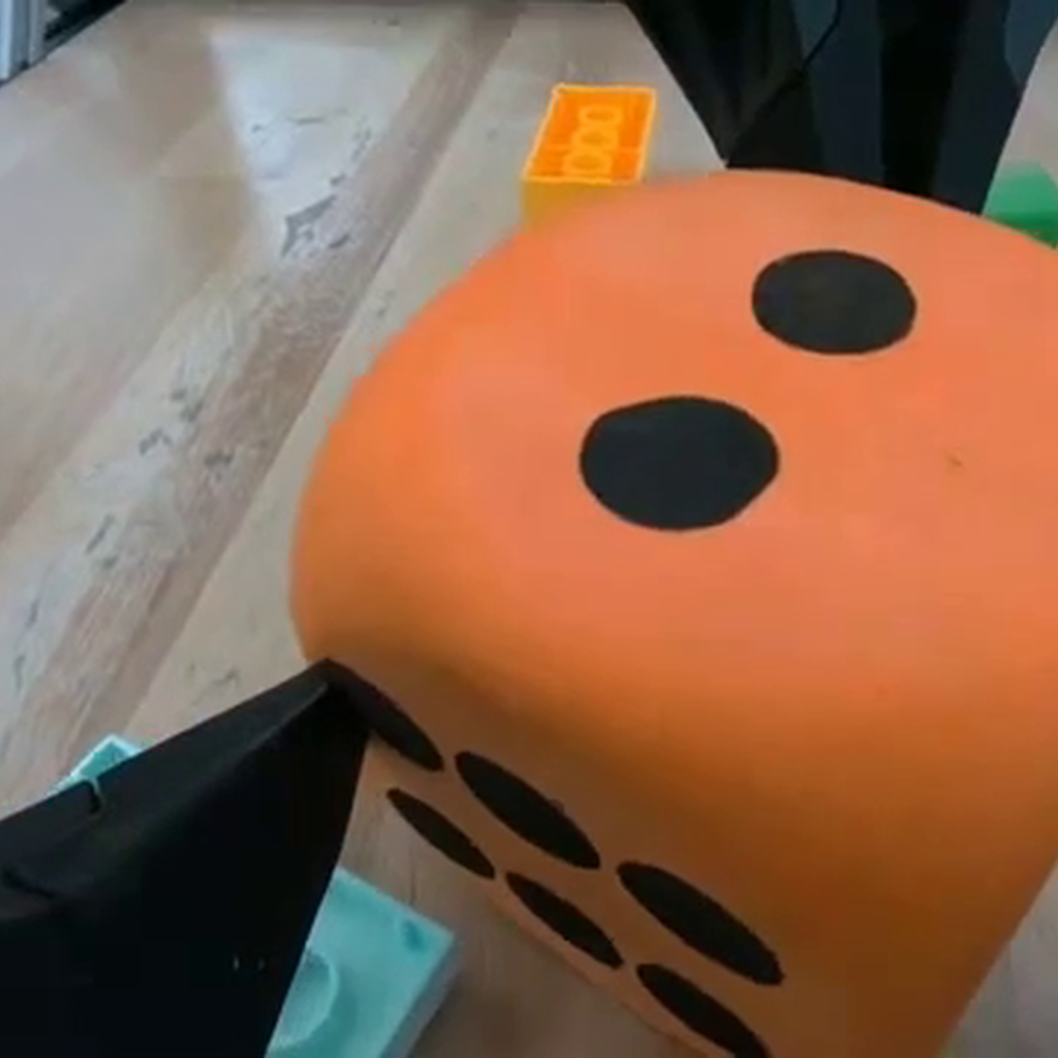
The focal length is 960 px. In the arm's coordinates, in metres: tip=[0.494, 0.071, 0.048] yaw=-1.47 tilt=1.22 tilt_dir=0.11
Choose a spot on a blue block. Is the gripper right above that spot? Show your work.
Blue block: pixel (380, 953)
Going straight down, the gripper lands at: (707, 697)
Gap right in the image ≈ -0.041 m
Gap up in the image ≈ -0.014 m
Image right, in the arm's axes = (cos(yaw), sin(yaw)) = (cos(-1.47), sin(-1.47)) = (0.101, -0.995)
Image up, in the arm's axes = (-sin(yaw), cos(yaw)) = (0.995, 0.101)
Move = gap right · image right + gap up · image up = -0.041 · (0.101, -0.995) + (-0.014) · (0.995, 0.101) = (-0.018, 0.039) m
Goal = tip + move = (0.494, 0.071) + (-0.018, 0.039) = (0.476, 0.110) m
Distance to move = √((-0.018)² + 0.039²) = 0.043 m
Lined up (within 0.02 m)? 0.043 ≥ 0.02, so no
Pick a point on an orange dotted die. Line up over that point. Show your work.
Orange dotted die: pixel (750, 518)
Going straight down, the gripper lands at: (707, 697)
Gap right in the image ≈ 0.000 m
Gap up in the image ≈ -0.015 m, after correcting for the viewing angle (in raw pixels, the point is above the landing spot)
Image right, in the arm's axes = (cos(yaw), sin(yaw)) = (cos(-1.47), sin(-1.47)) = (0.101, -0.995)
Image up, in the arm's axes = (-sin(yaw), cos(yaw)) = (0.995, 0.101)
Move = gap right · image right + gap up · image up = 0.000 · (0.101, -0.995) + (-0.015) · (0.995, 0.101) = (-0.015, -0.002) m
Goal = tip + move = (0.494, 0.071) + (-0.015, -0.002) = (0.479, 0.069) m
Distance to move = √((-0.015)² + (-0.002)²) = 0.015 m
Lined up before moving (within 0.02 m)? 0.015 < 0.02, so yes
